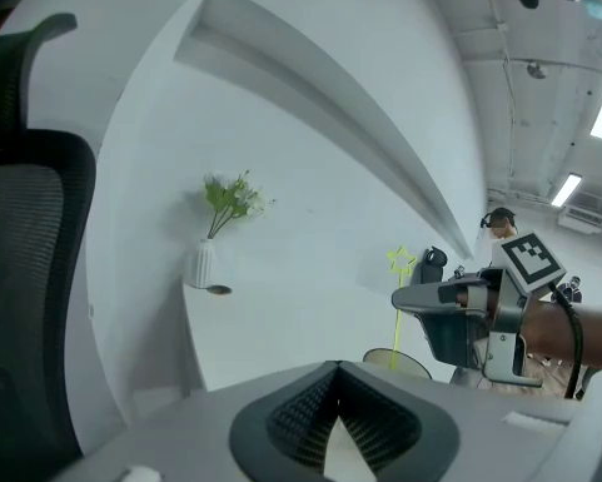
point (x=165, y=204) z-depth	45.7 cm
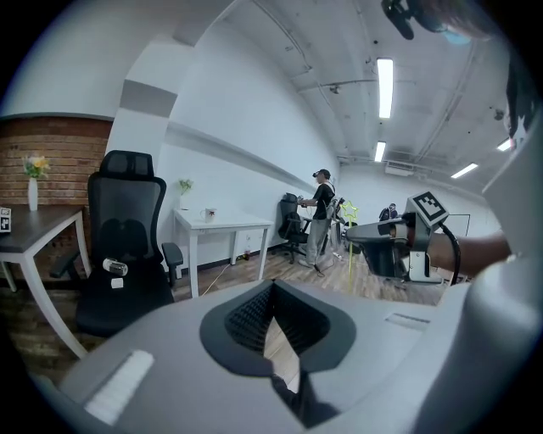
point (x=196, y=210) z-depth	114.3 cm
